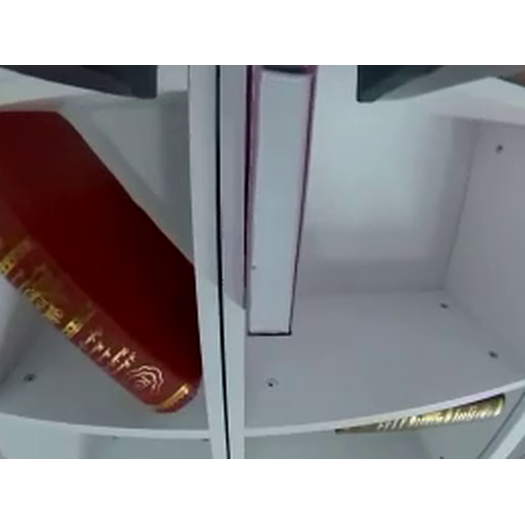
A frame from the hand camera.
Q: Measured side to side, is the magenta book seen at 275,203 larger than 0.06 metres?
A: No.
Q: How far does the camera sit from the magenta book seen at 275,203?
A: 0.160 metres.
